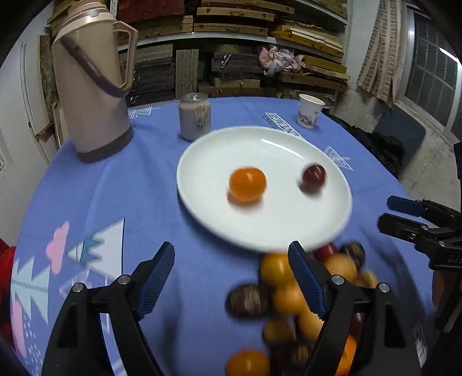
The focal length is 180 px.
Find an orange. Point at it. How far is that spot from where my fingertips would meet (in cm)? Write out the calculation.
Where the fingertips would meet: pixel (231, 243), depth ≈ 13.1 cm
Orange: pixel (247, 183), depth ≈ 20.9 cm
Forward = object depth - fingertip depth = 20.9 - 13.1 = 7.8 cm
Right of the fingertips ≈ 1.9 cm
Down from the fingertips ≈ -5.1 cm
Distance = √(forward² + right² + down²) = √(7.8² + 1.9² + (-5.1)²) = 9.5 cm
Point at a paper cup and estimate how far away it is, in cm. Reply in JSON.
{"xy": [310, 107], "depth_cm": 39.3}
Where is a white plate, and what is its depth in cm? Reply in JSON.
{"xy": [288, 214], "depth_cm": 22.7}
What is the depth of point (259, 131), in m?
0.327
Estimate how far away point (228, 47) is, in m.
0.944
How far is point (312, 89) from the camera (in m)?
1.186
